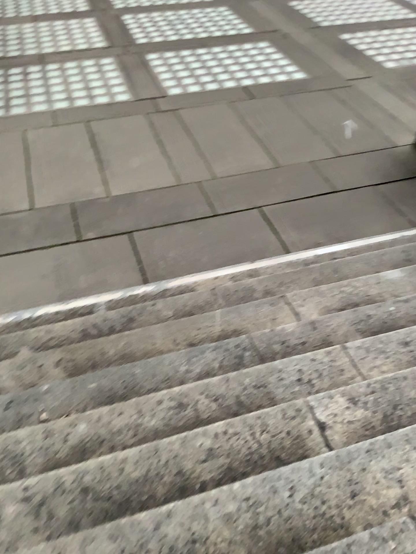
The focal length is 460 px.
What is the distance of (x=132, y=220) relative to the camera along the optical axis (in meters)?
4.42

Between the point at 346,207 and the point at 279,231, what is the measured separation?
838 millimetres

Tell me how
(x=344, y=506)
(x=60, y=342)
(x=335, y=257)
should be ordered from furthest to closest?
(x=335, y=257), (x=60, y=342), (x=344, y=506)

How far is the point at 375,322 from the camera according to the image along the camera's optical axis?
9.21 ft

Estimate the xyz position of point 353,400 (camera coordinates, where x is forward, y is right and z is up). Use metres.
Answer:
(2.08, 0.66, -0.59)

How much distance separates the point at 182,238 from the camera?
4.24 m

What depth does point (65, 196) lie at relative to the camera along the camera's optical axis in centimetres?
467

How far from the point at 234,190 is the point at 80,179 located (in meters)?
1.64

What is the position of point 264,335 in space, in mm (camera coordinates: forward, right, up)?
(2775, 346, -390)

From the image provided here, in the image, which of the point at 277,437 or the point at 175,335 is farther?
the point at 175,335

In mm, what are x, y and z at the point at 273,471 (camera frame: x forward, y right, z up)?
(1718, 247, -753)

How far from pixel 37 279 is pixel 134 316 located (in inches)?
44.5

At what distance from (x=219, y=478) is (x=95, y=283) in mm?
2299

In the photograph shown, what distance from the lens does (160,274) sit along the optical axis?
3.86 metres

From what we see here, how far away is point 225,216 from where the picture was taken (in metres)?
4.50

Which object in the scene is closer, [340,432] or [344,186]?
[340,432]

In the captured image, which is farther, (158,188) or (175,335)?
(158,188)

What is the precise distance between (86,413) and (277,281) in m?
1.80

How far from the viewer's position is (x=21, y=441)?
6.86 feet

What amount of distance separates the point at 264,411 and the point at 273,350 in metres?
0.62

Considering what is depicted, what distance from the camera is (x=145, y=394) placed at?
91.5 inches

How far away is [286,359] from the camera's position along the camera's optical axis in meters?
2.48

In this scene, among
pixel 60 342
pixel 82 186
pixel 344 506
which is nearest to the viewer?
pixel 344 506
